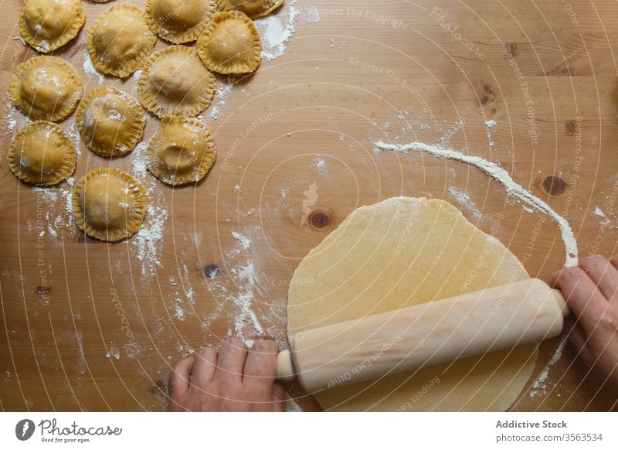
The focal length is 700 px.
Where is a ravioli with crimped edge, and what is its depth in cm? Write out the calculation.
Pixel: (109, 204)
Endpoints: (73, 194), (145, 214)
Size in the image = sqrt((145 - 73)^2 + (214 - 194)^2) = 75 px
Physical size ≈ 6.5 cm
Depth = focal length * physical size / size in the image = 700 * 6.5 / 75 = 60.7 cm
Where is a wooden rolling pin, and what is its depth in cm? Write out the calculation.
Pixel: (423, 334)
Endpoints: (277, 369), (565, 304)
Size in the image = sqrt((565 - 277)^2 + (369 - 304)^2) = 295 px
Physical size ≈ 22.8 cm
Depth = focal length * physical size / size in the image = 700 * 22.8 / 295 = 54.1 cm
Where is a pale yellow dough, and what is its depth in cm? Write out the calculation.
Pixel: (403, 278)
Endpoints: (338, 227), (507, 406)
Size in the image = sqrt((507 - 338)^2 + (406 - 227)^2) = 246 px
Physical size ≈ 20.3 cm
Depth = focal length * physical size / size in the image = 700 * 20.3 / 246 = 57.8 cm
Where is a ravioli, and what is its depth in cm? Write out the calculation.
Pixel: (175, 83)
Endpoints: (139, 82), (215, 83)
Size in the image = sqrt((215 - 139)^2 + (83 - 82)^2) = 76 px
Physical size ≈ 6.6 cm
Depth = focal length * physical size / size in the image = 700 * 6.6 / 76 = 60.8 cm
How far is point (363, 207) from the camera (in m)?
0.591
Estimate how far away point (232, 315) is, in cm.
59.3
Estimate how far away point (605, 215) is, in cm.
59.0
